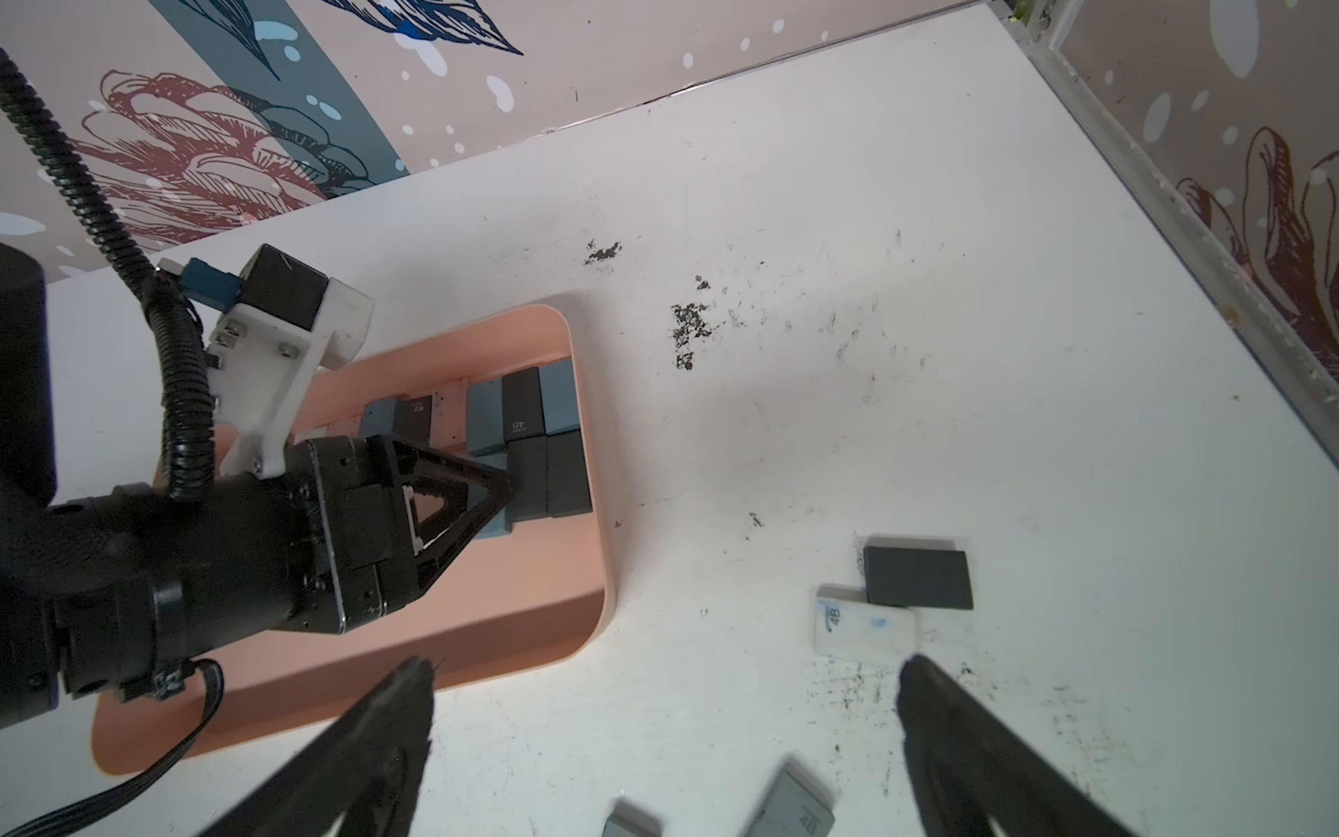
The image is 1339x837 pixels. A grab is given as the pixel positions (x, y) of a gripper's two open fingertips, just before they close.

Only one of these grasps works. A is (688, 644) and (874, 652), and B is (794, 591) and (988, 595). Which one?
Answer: B

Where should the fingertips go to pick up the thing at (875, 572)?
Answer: [[880, 525], [896, 693]]

